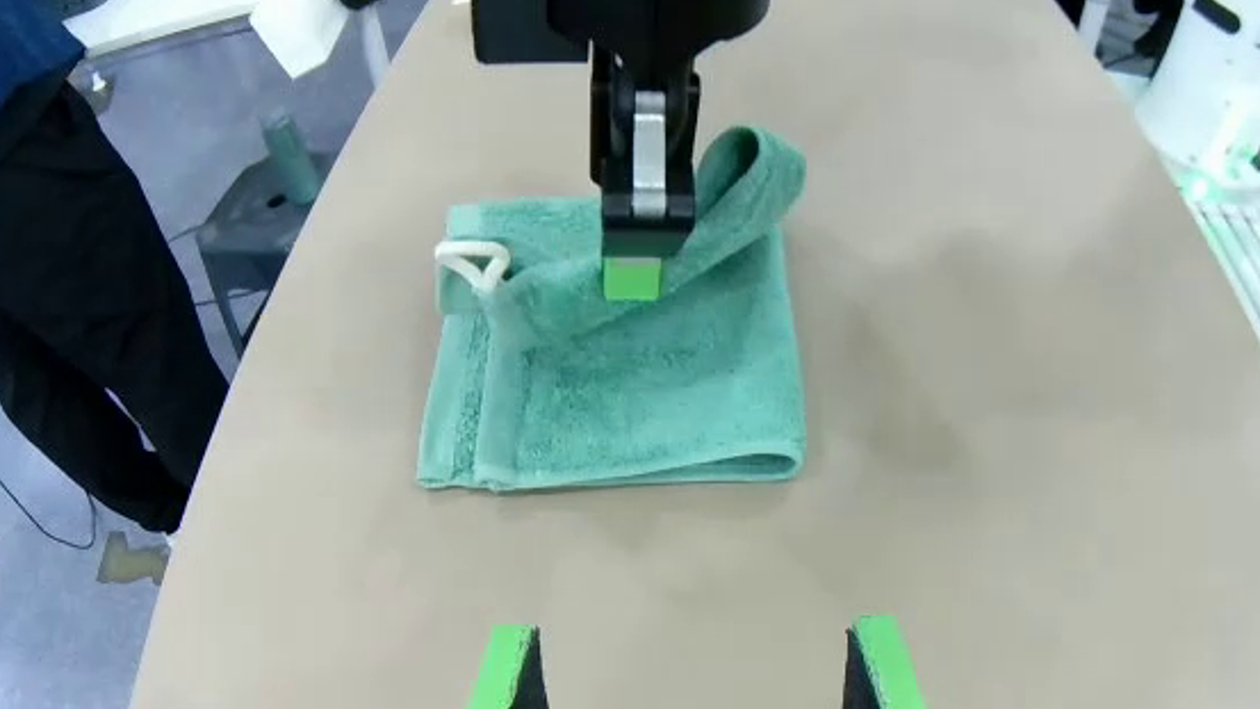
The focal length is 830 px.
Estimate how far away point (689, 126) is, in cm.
23.5
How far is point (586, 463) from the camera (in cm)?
37.5
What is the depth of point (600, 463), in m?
0.37
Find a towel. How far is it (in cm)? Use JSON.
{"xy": [563, 388], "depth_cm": 40.0}
